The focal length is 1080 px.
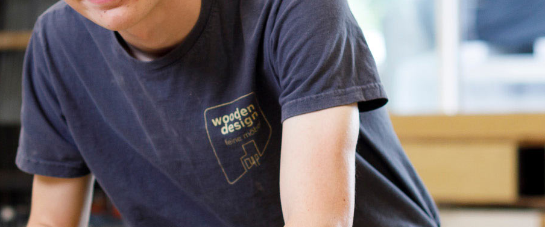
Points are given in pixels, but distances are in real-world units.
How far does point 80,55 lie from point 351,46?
42 centimetres

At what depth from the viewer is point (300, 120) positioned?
1.28 meters

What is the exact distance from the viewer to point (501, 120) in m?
3.95

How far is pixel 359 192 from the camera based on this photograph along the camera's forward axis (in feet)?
4.73

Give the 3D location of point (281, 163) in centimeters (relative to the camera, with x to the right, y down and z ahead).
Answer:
(1, 6, 132)

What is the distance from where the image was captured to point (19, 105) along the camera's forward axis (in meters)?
4.54

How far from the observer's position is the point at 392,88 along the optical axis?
6.53m

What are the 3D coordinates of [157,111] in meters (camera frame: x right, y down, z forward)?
(-0.15, 0.00, 1.45)

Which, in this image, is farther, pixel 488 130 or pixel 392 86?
pixel 392 86

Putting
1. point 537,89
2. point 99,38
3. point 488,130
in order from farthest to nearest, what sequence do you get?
point 537,89, point 488,130, point 99,38

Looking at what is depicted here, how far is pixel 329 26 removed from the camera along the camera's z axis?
130cm

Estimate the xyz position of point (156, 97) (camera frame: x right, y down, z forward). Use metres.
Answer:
(-0.15, -0.02, 1.44)

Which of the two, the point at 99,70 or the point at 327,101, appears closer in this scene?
the point at 327,101

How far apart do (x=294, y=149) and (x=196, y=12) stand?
0.26 m

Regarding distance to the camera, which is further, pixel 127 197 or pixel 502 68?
pixel 502 68

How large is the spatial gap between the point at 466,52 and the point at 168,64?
510 cm

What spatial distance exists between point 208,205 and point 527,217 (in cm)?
245

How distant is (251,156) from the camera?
1.42 metres

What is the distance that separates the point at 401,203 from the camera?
1467 millimetres

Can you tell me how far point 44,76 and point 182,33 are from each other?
251 mm

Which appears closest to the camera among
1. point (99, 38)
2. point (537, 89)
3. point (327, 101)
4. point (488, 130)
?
point (327, 101)

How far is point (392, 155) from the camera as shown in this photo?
147cm

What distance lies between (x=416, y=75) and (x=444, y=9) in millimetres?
435
